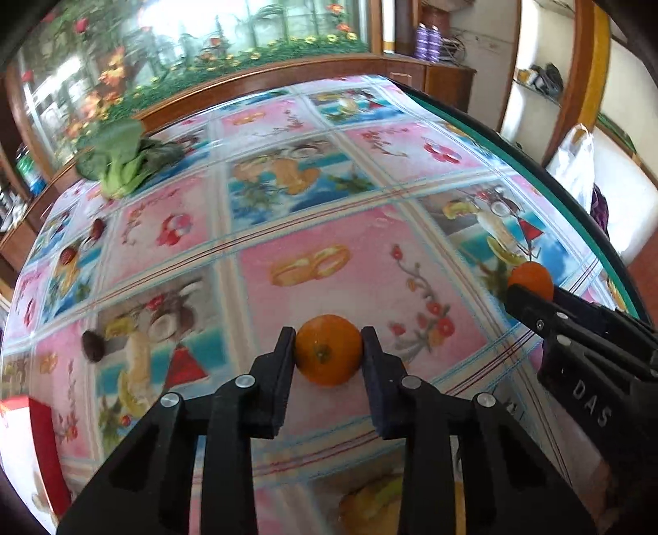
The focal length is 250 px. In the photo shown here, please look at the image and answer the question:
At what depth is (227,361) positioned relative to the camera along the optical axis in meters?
0.13

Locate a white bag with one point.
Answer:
(576, 164)

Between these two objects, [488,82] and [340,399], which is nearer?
[340,399]

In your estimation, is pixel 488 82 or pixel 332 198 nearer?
pixel 332 198

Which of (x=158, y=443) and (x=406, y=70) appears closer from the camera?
(x=158, y=443)

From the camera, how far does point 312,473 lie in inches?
3.66

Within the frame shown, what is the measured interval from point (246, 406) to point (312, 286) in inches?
3.76

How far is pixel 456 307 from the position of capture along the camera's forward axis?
13.9 cm

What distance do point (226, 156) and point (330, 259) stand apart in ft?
0.67

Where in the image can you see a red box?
(45, 444)

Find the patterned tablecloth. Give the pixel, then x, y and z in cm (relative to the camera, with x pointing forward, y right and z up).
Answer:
(287,230), at (18.2, -2.8, 3.0)

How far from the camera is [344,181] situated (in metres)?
0.21

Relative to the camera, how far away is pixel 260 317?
5.65 inches

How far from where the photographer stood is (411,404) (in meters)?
0.07

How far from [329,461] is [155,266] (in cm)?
18.7

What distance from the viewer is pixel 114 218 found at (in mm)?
224

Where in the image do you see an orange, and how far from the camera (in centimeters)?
(327,350), 9.7 centimeters

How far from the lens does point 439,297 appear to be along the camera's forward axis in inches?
5.66

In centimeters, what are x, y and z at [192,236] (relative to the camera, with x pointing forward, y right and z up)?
(18.8, -11.1, 2.9)

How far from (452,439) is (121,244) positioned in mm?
309

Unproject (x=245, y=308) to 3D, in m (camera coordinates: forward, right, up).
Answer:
(0.147, -0.049, -0.023)
